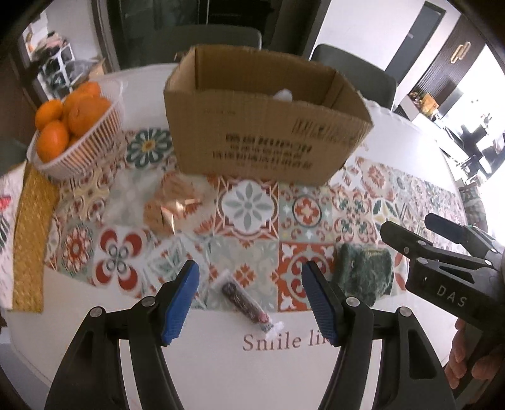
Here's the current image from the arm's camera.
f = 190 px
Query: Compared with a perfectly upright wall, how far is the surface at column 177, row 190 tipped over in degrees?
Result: 55
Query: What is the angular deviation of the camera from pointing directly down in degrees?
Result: 25
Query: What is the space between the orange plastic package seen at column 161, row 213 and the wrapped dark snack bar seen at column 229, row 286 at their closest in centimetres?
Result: 7.8
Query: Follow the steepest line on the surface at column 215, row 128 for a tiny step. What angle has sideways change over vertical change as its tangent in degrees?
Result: 1
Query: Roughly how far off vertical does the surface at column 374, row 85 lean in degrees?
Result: 33
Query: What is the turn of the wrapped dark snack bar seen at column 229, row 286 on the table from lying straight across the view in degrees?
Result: 46
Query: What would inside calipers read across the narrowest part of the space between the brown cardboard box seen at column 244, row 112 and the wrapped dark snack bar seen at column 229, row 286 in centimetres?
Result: 13.2
